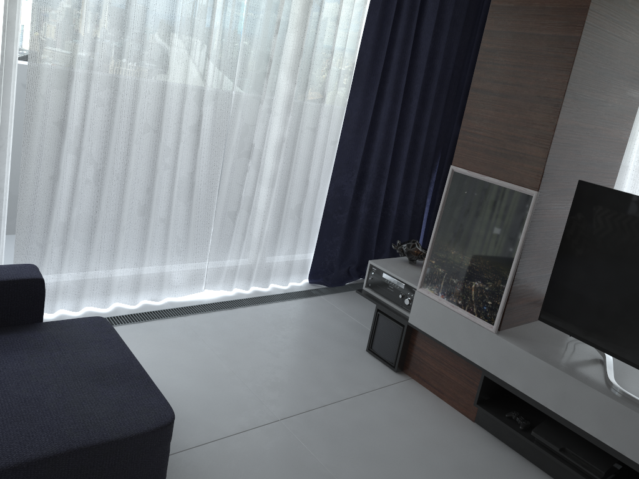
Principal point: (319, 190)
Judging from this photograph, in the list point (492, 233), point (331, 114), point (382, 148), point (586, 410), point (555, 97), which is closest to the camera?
point (586, 410)

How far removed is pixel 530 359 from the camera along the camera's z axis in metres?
2.47

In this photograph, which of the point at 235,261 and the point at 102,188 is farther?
the point at 235,261

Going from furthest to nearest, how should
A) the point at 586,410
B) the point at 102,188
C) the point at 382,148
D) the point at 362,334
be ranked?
the point at 382,148, the point at 362,334, the point at 102,188, the point at 586,410

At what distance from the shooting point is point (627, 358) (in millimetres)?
2351

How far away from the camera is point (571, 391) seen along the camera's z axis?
7.64 ft

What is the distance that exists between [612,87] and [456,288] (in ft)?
4.07

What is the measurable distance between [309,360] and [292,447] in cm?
74

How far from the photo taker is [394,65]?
405 centimetres

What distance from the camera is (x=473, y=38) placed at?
4.44 m

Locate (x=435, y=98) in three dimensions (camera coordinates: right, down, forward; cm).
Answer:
(95, -75, 448)

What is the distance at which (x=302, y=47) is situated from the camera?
11.4 feet

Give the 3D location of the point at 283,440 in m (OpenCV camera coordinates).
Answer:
(-0.15, 1.07, 2.36)

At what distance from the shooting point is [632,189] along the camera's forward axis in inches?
142

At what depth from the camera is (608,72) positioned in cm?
261

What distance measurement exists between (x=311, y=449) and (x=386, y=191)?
2422 millimetres

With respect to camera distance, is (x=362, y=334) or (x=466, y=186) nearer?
(x=466, y=186)

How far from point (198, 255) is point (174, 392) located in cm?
108

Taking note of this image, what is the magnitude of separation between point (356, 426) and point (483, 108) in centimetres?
164

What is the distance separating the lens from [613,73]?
2.64 metres

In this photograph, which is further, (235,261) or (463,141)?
(235,261)

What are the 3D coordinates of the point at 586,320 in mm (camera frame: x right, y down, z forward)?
(1205, 588, 2483)

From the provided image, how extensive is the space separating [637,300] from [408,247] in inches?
52.3
